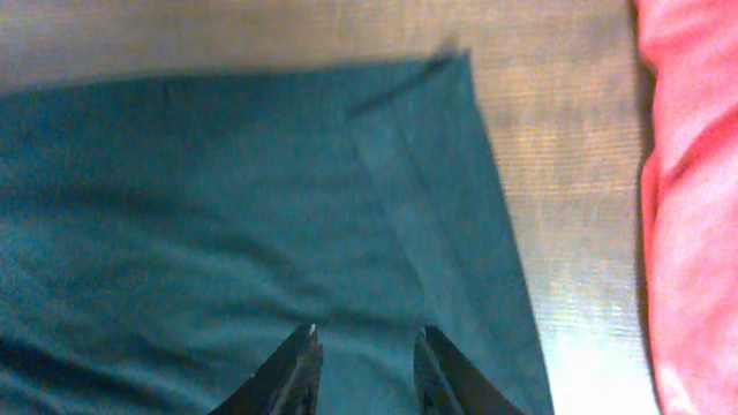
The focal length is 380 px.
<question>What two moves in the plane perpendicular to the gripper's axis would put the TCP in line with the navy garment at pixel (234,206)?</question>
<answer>Left 8 cm, then down 2 cm</answer>
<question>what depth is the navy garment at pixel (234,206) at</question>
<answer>Roughly 23 cm</answer>
